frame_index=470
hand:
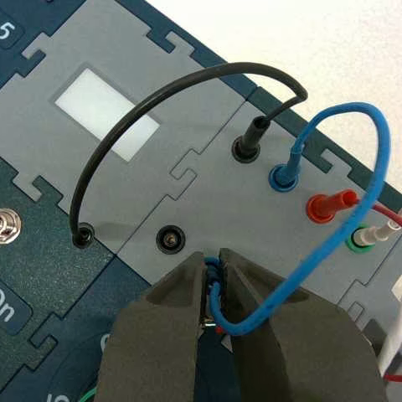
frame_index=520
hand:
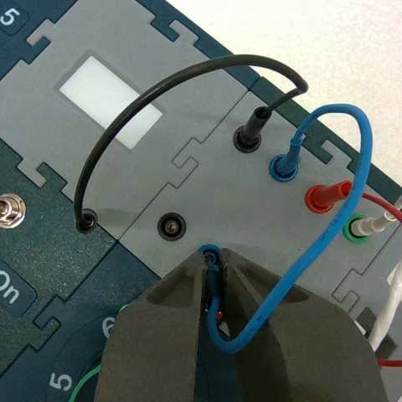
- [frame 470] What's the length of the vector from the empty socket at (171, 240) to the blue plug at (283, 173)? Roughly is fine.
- 2 inches
